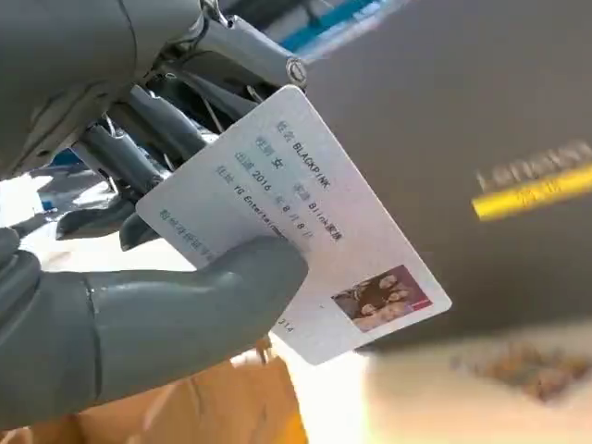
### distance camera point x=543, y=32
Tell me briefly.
It's about 206 mm away.

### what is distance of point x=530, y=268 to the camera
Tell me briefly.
It's about 274 mm away.

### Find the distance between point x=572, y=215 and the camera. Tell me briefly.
249 mm or so.

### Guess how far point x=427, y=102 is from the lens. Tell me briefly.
Close to 237 mm.

